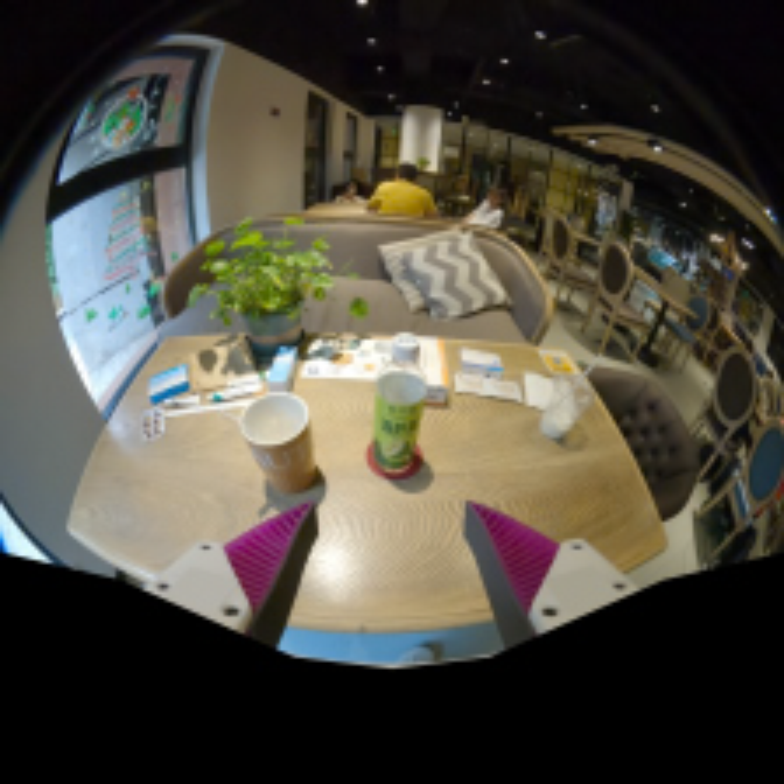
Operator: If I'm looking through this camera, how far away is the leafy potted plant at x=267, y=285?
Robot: 52.8 centimeters
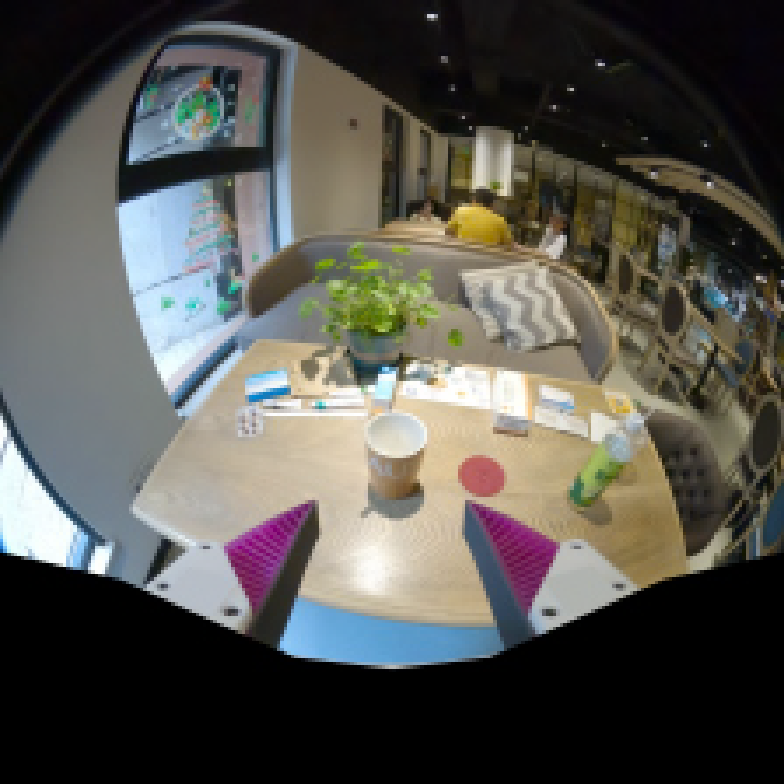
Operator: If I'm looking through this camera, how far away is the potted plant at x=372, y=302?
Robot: 63.7 centimeters
